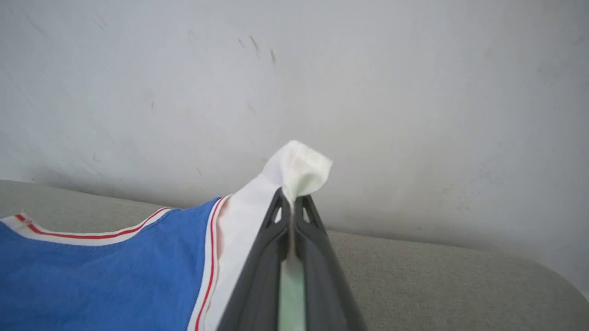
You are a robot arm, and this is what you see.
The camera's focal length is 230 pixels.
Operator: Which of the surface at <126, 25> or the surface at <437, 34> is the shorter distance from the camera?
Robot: the surface at <437, 34>
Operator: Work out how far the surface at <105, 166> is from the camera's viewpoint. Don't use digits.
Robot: forty-six centimetres
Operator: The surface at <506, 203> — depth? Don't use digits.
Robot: thirty centimetres
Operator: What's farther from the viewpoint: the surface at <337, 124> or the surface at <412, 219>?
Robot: the surface at <412, 219>
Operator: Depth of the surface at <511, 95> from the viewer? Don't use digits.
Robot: twenty-one centimetres
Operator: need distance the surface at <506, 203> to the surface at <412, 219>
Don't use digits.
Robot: thirteen centimetres
